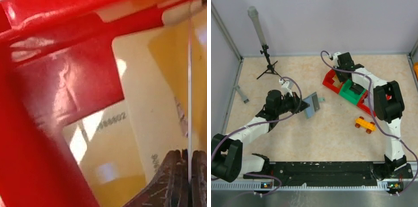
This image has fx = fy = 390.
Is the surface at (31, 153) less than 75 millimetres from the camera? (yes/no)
no
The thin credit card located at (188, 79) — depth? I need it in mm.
163 millimetres
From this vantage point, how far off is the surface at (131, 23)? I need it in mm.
167 millimetres
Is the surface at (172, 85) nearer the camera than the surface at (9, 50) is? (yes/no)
no
